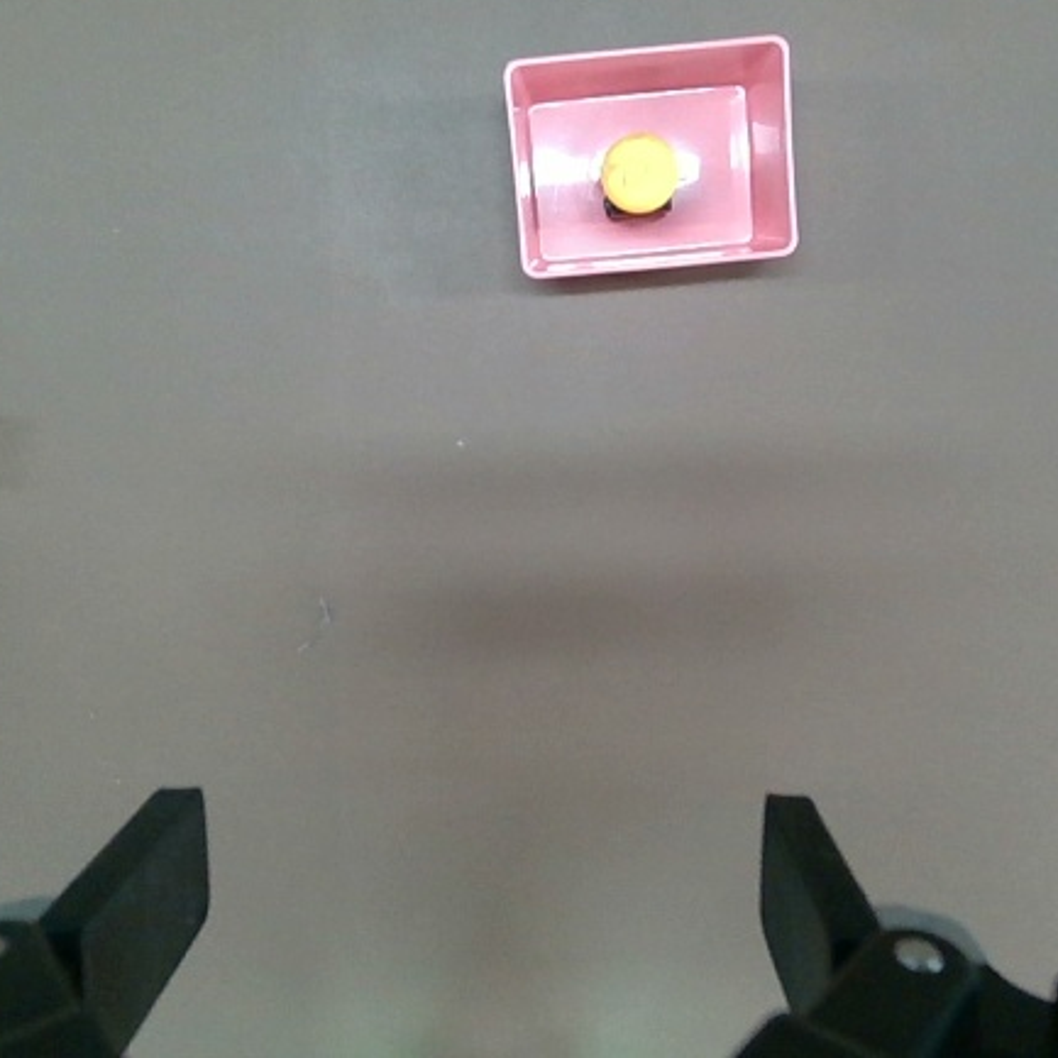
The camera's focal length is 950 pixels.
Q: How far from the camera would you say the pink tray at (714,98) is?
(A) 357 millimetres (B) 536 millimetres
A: (B)
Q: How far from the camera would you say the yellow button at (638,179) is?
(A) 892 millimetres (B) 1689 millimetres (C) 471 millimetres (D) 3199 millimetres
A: (C)
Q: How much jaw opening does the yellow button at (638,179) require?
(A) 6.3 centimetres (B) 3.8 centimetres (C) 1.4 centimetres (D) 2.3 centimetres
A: (B)
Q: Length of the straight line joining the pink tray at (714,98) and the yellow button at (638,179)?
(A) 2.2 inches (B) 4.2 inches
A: (B)
